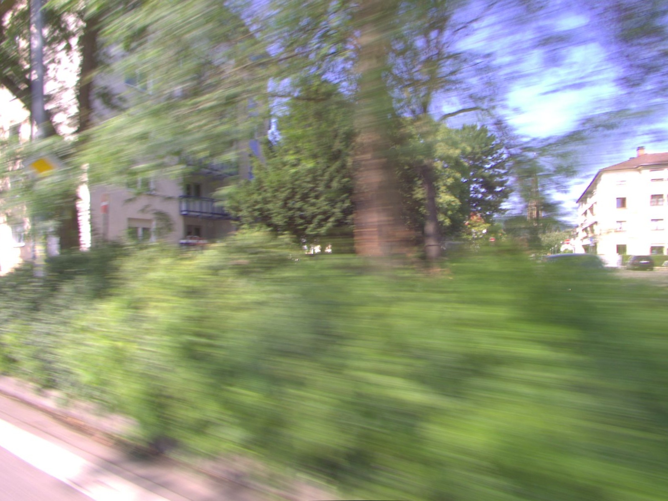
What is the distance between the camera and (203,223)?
2868 cm

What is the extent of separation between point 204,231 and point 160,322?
26.4 meters

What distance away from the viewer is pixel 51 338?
4.77 meters

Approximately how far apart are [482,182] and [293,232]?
21.0 metres

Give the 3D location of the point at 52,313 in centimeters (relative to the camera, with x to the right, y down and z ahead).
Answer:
(-343, 75, 523)

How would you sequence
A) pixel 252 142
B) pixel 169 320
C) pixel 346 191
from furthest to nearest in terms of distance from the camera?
1. pixel 346 191
2. pixel 169 320
3. pixel 252 142

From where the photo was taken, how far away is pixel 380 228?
441 centimetres

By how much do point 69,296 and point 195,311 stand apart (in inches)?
116

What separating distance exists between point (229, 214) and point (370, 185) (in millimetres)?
25157

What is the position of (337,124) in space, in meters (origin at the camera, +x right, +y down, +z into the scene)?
(0.02, -0.61, 2.09)

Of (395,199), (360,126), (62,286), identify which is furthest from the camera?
(62,286)

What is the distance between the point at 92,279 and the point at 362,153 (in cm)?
432

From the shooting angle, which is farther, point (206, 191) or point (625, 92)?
point (206, 191)

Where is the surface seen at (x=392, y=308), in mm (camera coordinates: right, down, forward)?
(388, 367, 2670)

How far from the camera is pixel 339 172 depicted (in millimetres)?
23216

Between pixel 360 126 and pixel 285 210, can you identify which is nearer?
pixel 360 126

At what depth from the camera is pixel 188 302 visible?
3429mm

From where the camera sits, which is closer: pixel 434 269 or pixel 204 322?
pixel 204 322

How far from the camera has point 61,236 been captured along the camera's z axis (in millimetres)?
8956

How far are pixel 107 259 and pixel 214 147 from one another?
4.35 metres

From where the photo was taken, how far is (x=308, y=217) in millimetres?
22138

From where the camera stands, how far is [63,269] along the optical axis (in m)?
6.56

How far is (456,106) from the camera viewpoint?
149cm
